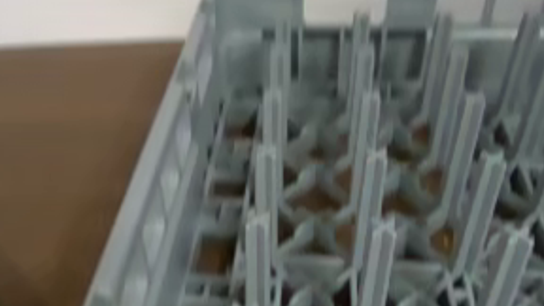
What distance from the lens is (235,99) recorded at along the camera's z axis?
19.76 inches

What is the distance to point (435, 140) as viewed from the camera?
0.447 m

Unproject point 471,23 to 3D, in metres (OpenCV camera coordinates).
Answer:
(0.154, -0.100, 0.519)

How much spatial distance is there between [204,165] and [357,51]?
5.84 inches

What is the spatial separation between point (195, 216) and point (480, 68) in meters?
0.267

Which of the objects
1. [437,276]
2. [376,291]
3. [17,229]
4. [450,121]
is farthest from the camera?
[450,121]

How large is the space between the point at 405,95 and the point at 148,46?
10.39 inches

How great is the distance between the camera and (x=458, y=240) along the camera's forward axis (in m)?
0.341

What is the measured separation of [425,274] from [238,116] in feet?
0.656

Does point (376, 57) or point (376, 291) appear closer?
point (376, 291)

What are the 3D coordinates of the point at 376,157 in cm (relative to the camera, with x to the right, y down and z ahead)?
(4.9, 0.3, 30.8)

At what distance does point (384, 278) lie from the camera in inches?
11.01

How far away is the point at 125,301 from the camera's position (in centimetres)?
24.7

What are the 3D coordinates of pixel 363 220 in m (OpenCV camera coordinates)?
(0.047, 0.036, 0.331)

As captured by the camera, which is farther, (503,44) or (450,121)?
(503,44)

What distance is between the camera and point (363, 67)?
470 millimetres

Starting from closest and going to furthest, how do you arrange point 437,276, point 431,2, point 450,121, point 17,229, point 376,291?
point 376,291 → point 437,276 → point 17,229 → point 450,121 → point 431,2

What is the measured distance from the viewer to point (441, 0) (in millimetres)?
519

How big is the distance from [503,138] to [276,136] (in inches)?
7.03

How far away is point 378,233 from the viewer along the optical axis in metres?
0.266

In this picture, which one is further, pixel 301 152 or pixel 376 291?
pixel 301 152

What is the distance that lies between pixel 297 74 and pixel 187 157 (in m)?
0.182

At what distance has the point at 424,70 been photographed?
50.6cm
